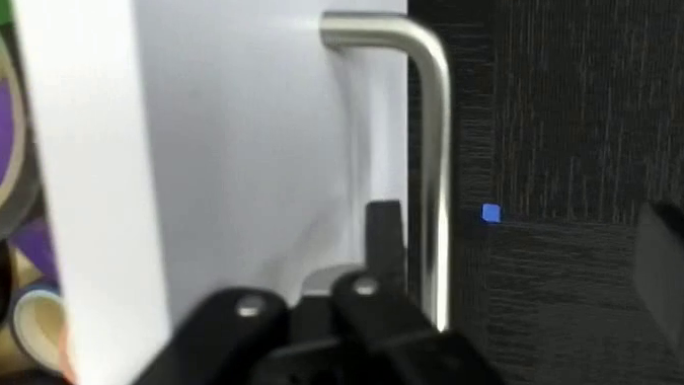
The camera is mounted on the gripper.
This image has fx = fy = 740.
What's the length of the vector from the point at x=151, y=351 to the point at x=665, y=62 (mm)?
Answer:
That's roughly 841 mm.
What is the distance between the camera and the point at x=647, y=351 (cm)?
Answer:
96 cm.
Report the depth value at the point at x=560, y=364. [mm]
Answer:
That's 1003 mm.
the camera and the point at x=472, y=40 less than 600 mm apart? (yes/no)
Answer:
No
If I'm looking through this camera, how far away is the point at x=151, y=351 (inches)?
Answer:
Its depth is about 5 in.
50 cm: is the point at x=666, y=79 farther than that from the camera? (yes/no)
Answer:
Yes
